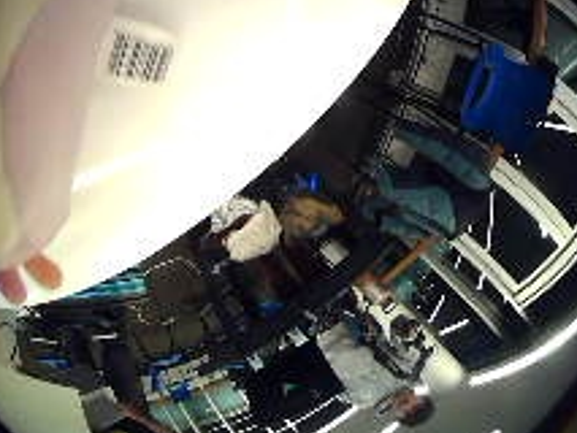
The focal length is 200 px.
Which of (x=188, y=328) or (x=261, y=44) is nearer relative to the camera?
(x=261, y=44)

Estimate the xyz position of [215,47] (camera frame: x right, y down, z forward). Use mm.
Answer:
(-37, -86, 77)

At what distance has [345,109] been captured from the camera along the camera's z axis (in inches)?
49.93

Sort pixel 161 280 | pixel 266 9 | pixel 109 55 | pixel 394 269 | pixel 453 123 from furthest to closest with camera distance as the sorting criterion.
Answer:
pixel 394 269 > pixel 161 280 > pixel 453 123 > pixel 266 9 > pixel 109 55

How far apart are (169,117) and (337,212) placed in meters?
1.005

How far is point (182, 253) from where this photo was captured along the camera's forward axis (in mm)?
1397

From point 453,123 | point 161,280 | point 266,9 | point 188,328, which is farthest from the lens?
point 188,328

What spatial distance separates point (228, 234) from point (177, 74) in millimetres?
1013

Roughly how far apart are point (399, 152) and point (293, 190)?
1.445 m

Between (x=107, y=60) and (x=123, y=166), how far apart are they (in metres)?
0.061

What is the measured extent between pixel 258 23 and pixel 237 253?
1133 mm

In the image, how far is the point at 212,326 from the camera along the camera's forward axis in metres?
2.798

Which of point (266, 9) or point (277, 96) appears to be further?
point (277, 96)

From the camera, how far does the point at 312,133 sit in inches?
49.84

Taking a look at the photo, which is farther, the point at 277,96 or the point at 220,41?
the point at 277,96

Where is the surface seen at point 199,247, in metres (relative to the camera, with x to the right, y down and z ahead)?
(-0.474, 0.182, 1.043)

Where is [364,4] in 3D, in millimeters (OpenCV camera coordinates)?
(66, -160, 97)

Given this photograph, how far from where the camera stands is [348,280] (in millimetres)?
832

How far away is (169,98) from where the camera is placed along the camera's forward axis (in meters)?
0.084

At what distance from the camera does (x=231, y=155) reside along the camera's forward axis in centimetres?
13.9

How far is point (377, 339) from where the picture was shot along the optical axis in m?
0.970

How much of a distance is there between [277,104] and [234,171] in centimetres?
6.2

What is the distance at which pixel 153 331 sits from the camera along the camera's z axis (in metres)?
2.341
